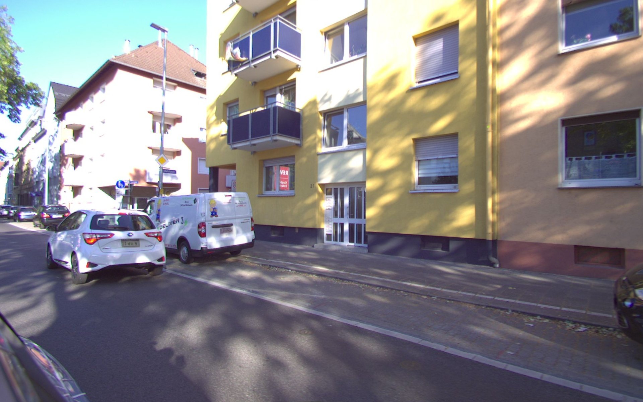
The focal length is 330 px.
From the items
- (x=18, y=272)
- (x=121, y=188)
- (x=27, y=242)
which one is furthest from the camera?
(x=121, y=188)

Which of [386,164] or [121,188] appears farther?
[121,188]

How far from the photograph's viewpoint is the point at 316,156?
1151cm

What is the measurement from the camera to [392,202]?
953 centimetres

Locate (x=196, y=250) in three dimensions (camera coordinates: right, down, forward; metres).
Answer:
(-3.13, 1.28, 8.68)

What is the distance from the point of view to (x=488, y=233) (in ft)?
25.4

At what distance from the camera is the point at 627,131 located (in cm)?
958

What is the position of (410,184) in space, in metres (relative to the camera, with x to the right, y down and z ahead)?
(2.57, -0.41, 9.16)

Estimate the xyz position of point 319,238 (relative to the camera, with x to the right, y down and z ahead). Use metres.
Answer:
(0.10, 1.30, 11.66)

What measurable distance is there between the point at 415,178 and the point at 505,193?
2.31 m

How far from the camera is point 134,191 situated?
28407mm

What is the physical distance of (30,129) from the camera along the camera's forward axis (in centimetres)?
5513

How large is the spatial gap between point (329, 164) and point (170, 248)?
5.91 metres

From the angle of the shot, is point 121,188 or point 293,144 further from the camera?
point 121,188

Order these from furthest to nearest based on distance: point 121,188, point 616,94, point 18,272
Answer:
point 121,188
point 18,272
point 616,94

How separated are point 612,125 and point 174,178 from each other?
26514 millimetres

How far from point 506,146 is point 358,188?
14.9ft

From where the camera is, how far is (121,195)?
75.2 feet

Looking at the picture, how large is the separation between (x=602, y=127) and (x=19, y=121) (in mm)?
38588

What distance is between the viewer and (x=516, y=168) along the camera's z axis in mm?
7583

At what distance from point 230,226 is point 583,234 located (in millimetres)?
8107

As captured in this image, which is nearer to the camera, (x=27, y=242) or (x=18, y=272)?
(x=18, y=272)

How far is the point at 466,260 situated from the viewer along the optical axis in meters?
8.26
